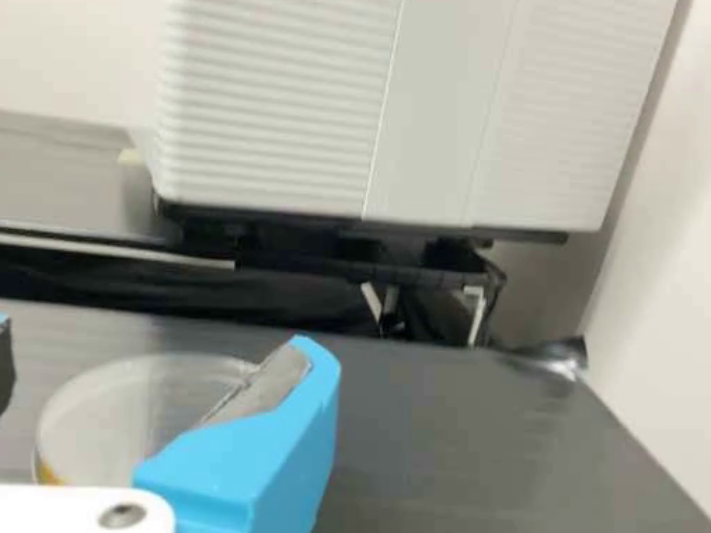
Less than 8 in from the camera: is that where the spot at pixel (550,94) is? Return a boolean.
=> false
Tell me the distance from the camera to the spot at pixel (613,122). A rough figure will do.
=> 19 in
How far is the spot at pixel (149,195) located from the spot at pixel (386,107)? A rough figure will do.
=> 12 in
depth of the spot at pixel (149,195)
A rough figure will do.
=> 24 in
